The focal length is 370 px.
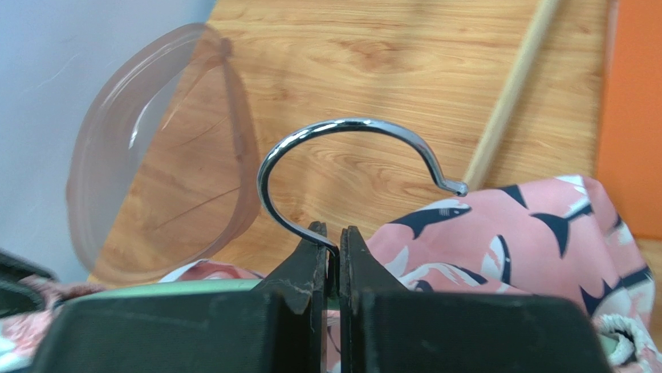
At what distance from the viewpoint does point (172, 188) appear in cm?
69.8

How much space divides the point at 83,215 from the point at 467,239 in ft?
2.029

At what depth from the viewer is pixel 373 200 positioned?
1.682ft

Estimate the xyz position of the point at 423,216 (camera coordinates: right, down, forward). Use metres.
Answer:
(0.103, 0.033, 0.407)

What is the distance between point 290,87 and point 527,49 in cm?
37.0

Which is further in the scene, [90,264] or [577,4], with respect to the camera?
[90,264]

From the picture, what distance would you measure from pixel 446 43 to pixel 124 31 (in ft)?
1.997

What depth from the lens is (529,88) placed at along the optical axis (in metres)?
0.463

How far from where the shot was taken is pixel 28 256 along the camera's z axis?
26.89 inches

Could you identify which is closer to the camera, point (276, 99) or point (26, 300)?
point (26, 300)

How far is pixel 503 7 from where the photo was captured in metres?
0.512

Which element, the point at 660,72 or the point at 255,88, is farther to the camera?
the point at 255,88

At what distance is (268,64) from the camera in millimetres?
688

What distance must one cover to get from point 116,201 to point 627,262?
0.814 m

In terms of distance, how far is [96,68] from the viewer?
0.701m

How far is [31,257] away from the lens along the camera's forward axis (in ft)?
2.254

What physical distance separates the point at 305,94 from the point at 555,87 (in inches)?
14.51

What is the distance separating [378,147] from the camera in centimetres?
53.4

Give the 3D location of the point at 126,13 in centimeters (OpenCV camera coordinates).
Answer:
(-39.6, -33.4, 71.9)

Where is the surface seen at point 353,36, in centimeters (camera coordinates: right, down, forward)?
(3.9, -25.1, 61.8)

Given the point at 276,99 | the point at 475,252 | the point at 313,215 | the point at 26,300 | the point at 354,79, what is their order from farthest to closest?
the point at 276,99
the point at 354,79
the point at 313,215
the point at 475,252
the point at 26,300

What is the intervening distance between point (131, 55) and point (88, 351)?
0.854 meters

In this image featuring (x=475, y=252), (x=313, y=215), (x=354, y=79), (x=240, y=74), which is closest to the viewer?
(x=475, y=252)
